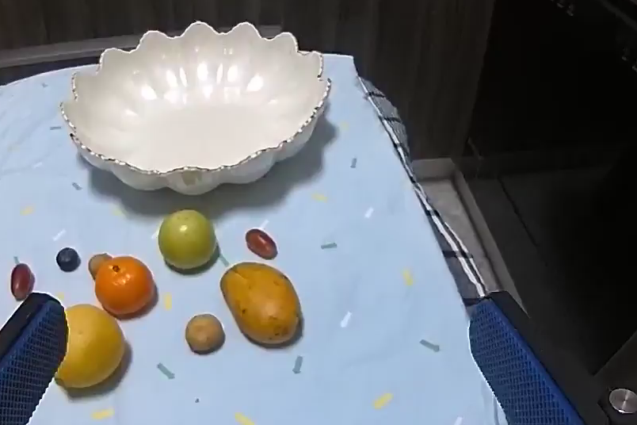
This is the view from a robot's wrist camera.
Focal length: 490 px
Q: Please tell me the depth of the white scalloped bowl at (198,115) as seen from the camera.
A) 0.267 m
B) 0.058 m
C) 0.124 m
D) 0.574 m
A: D
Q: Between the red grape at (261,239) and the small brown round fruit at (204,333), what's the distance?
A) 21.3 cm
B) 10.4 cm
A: B
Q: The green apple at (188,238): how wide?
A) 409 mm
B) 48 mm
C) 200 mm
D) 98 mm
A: B
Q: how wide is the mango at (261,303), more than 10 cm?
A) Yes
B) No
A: B
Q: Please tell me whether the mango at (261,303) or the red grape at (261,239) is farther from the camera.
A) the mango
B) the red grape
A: B
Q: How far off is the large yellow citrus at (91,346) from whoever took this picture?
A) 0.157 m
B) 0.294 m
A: B
